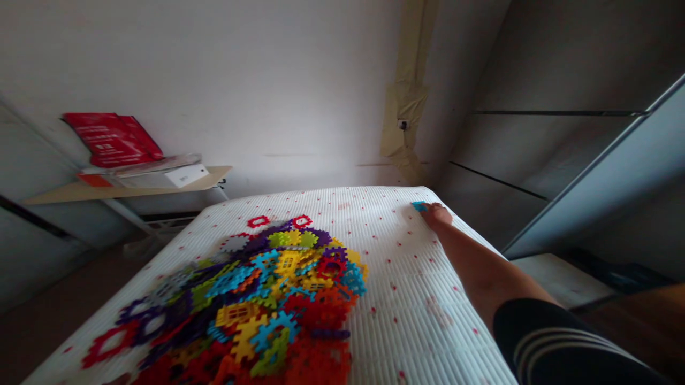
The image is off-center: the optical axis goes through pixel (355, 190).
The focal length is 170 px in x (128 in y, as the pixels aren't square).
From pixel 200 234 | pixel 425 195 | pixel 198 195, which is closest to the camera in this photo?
pixel 200 234

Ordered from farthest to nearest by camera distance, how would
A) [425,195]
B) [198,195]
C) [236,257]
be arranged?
[198,195] > [425,195] > [236,257]

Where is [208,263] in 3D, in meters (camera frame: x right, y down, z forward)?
(-0.331, 0.218, 0.379)

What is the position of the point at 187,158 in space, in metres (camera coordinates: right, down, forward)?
(-1.033, -0.264, 1.037)

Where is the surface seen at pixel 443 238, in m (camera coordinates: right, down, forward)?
(0.200, 0.147, 0.386)

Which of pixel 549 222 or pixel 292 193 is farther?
pixel 549 222

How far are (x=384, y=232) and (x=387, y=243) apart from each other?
0.046 m

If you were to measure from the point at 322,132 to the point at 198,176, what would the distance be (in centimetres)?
86.6

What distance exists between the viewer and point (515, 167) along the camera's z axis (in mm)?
791

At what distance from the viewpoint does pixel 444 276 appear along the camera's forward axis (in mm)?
352

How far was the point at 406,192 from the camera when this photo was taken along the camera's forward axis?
666mm

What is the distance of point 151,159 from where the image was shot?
1003mm

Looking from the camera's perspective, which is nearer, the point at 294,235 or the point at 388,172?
the point at 294,235

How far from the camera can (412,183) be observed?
61.32 inches

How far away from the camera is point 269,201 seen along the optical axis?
61.9 cm

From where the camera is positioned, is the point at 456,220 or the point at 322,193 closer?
the point at 456,220

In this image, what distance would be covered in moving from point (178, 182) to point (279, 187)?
1.939 feet

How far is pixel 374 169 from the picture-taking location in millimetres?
1441

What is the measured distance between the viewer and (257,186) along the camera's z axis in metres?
1.367

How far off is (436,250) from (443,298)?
13.0 centimetres

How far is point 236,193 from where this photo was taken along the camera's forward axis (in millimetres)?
1301

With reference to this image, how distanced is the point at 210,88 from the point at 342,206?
1.372 m

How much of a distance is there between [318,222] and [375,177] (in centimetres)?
105.1
